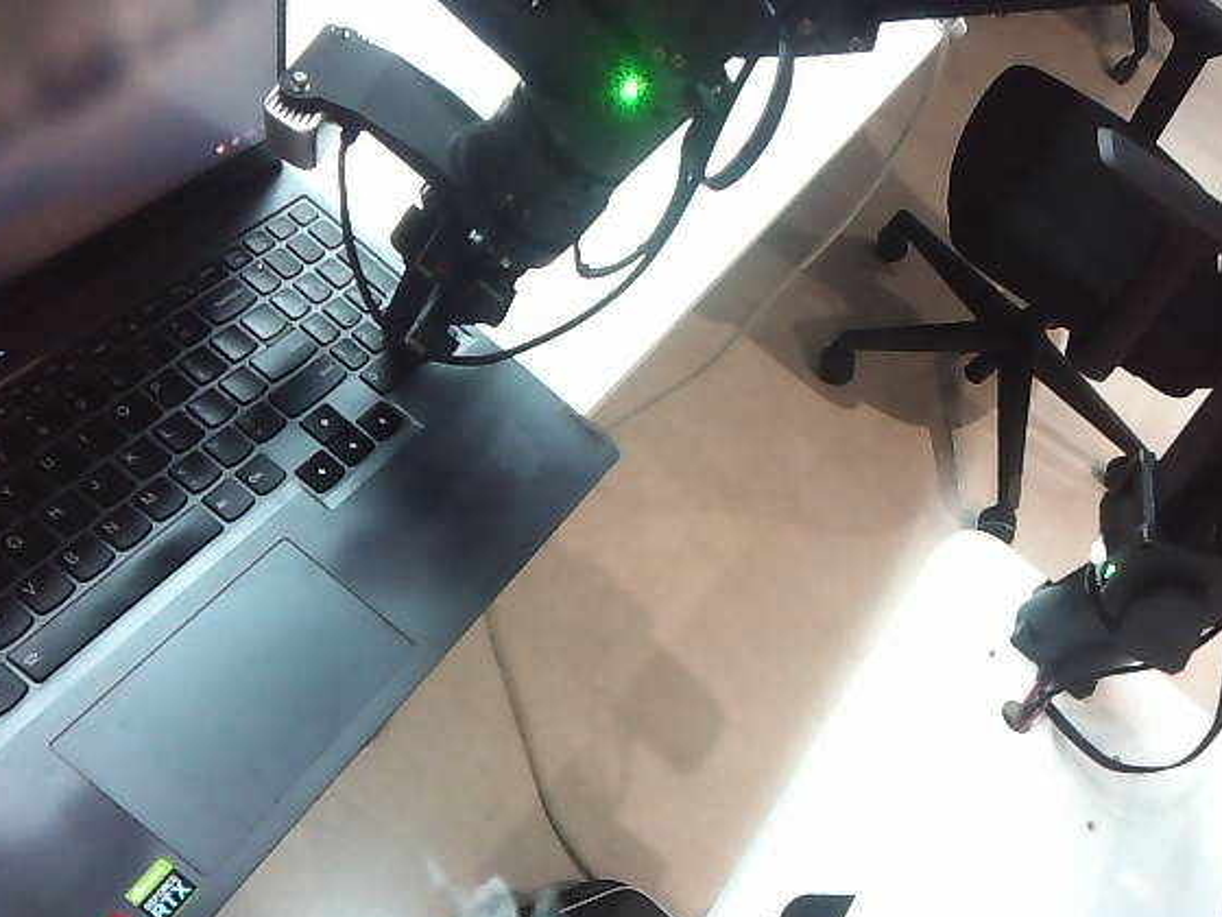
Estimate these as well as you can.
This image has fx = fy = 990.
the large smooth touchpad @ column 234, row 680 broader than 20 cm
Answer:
No.
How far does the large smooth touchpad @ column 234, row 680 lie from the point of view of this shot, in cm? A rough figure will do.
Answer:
40 cm.
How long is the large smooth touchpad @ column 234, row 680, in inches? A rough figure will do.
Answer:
5 in.
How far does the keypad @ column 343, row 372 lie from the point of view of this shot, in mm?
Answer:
485 mm.
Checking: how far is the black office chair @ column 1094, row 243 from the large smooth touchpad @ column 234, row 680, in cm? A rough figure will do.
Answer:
143 cm.
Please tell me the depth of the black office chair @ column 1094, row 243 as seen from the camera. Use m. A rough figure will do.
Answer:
1.45 m.
